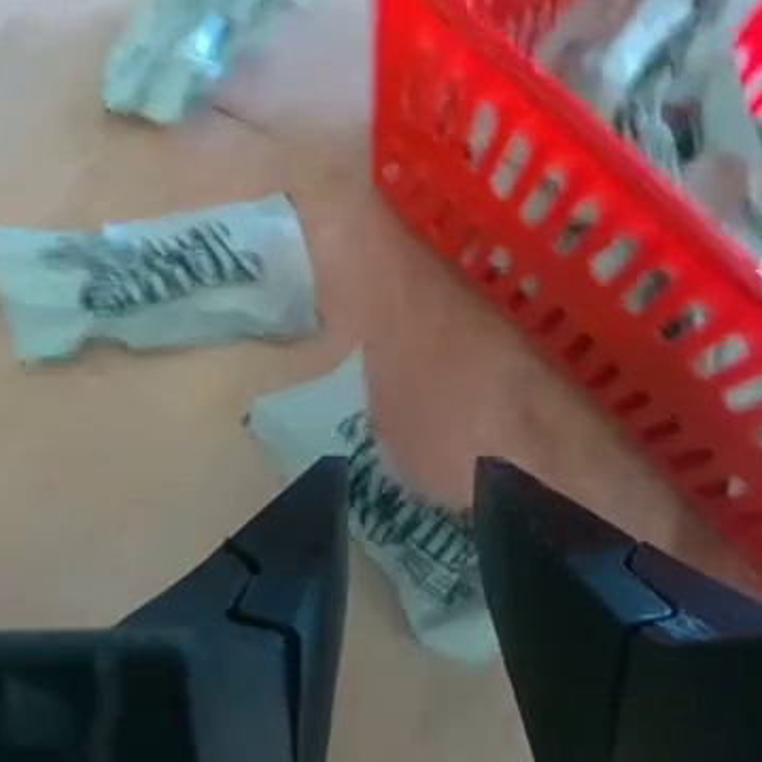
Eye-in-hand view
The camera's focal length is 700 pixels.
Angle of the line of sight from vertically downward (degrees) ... 28°
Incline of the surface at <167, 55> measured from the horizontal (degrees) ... 12°
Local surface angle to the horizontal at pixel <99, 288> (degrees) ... 11°
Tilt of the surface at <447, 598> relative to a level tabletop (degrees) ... 40°
